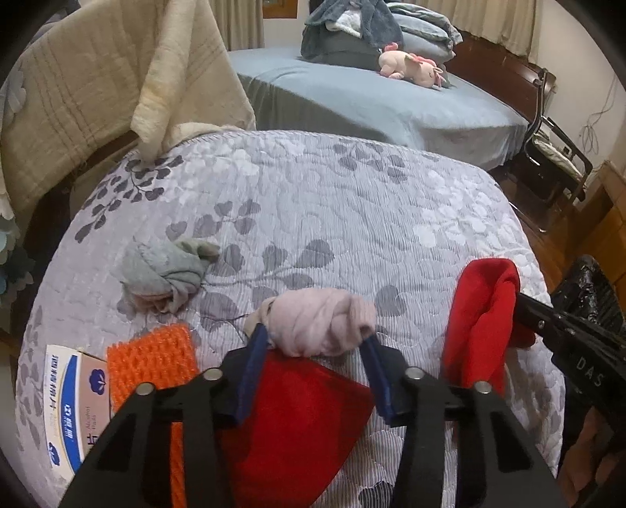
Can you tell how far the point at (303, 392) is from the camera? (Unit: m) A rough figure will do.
0.12 m
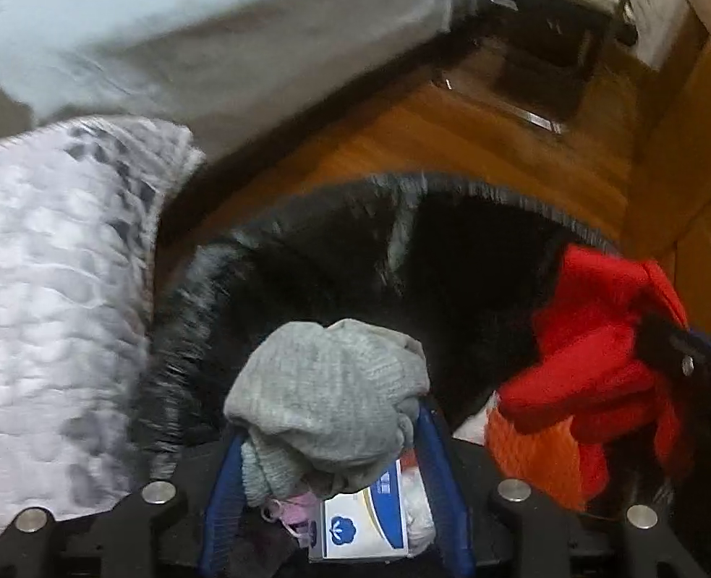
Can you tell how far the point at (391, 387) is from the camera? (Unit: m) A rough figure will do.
0.11 m
